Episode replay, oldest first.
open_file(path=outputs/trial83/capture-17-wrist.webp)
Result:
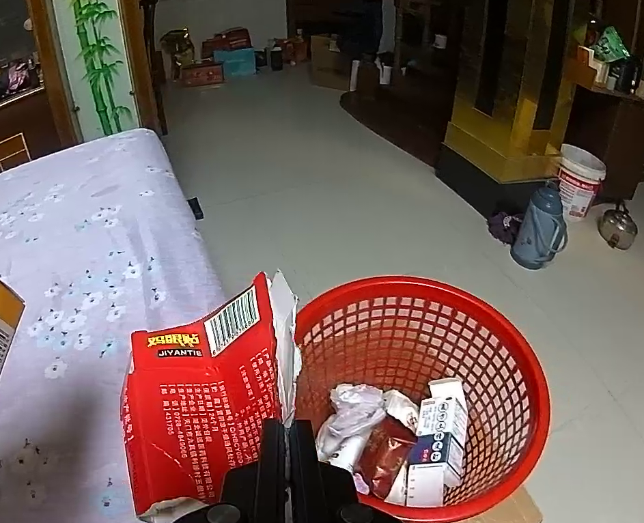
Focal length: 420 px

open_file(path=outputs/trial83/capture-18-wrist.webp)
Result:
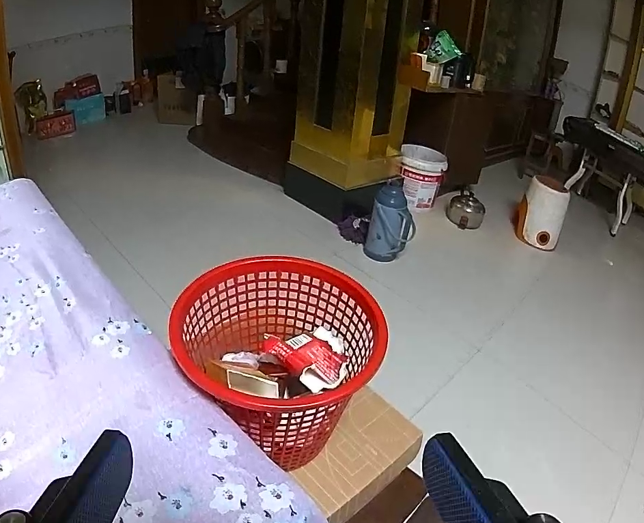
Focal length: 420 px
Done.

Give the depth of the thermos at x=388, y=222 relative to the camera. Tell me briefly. The thermos at x=388, y=222 sits about 1.86 meters away.
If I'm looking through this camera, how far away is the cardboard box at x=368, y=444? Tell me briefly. That's 0.49 meters.
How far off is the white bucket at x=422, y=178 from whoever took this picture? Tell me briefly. Around 2.35 meters.
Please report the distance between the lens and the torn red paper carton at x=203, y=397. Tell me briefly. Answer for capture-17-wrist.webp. I'd estimate 0.14 meters.
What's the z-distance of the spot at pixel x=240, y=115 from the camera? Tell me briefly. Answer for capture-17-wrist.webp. The depth is 3.02 meters.
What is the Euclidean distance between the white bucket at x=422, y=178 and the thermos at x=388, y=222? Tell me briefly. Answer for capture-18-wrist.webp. Looks like 0.64 meters.
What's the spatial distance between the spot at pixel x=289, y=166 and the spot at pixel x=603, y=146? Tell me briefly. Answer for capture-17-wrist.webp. Close to 1.81 meters.
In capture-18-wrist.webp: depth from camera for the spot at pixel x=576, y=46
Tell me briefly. I'd say 3.76 meters.
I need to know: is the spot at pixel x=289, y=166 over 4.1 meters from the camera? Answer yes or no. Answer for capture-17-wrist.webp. No
